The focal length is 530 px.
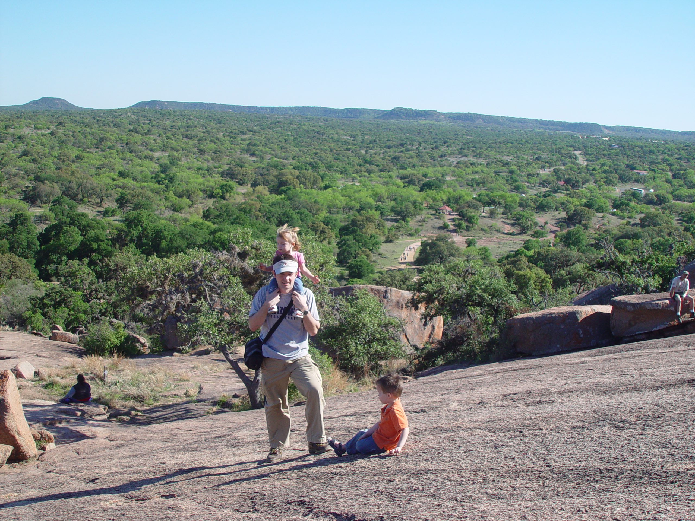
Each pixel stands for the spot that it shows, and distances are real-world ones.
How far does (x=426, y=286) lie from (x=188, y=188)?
195 ft

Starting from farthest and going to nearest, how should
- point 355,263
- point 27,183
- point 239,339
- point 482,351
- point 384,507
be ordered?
point 27,183, point 355,263, point 482,351, point 239,339, point 384,507

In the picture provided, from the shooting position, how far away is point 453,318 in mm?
14820

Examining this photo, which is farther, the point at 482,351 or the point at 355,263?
the point at 355,263

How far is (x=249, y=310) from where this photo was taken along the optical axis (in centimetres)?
962

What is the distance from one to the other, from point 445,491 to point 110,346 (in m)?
16.2

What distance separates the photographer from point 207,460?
495 centimetres

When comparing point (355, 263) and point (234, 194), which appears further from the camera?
point (234, 194)

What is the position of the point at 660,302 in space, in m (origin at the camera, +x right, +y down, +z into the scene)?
(6.01, 0.81, 10.16)

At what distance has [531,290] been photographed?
21109 millimetres

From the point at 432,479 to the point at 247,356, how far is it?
1713 millimetres

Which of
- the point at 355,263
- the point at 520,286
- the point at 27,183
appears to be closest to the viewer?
the point at 520,286

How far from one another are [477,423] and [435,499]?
1697 mm

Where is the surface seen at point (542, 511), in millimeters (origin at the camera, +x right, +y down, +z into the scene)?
(1071, 1379, 2904)

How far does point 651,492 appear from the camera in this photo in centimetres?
296

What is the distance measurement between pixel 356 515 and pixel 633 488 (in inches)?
63.6

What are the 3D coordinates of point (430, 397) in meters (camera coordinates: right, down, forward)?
(1.06, 1.75, 6.73)

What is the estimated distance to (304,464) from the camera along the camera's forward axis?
429 centimetres

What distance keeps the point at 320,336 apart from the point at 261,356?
9468 millimetres

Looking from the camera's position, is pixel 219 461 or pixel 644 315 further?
pixel 644 315

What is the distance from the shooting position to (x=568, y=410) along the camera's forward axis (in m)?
4.74

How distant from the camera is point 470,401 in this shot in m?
5.94

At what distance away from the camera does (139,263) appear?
1089 inches
